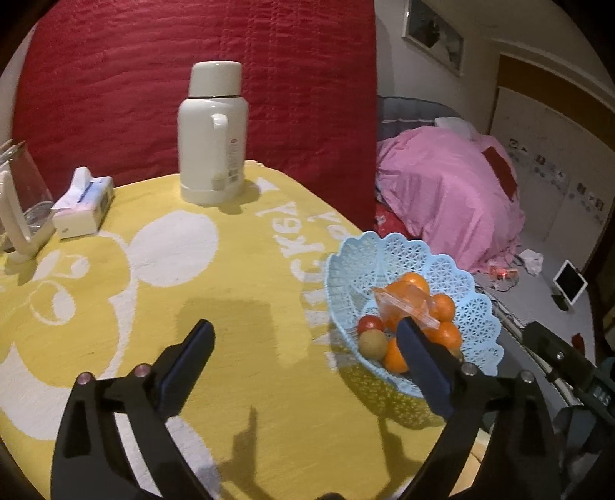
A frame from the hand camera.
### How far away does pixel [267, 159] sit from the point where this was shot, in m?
0.884 m

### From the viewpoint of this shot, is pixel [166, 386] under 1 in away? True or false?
false

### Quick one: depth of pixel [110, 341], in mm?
164 mm

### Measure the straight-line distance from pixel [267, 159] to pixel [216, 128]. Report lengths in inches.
25.3 in

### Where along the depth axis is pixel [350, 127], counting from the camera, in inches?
39.4 in

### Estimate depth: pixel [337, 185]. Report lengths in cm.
108.5 cm

